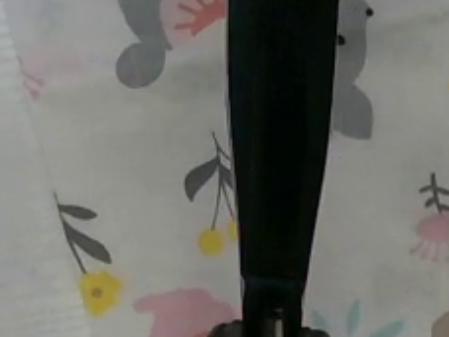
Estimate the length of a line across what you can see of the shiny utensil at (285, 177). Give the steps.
Physical size ≈ 1.6 cm
Endpoints: (234, 174), (321, 180)
Apparent size = sqrt((321 - 234)^2 + (180 - 174)^2) = 87 px
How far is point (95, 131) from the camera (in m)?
0.215
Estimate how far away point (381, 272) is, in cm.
23.8
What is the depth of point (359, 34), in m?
0.212
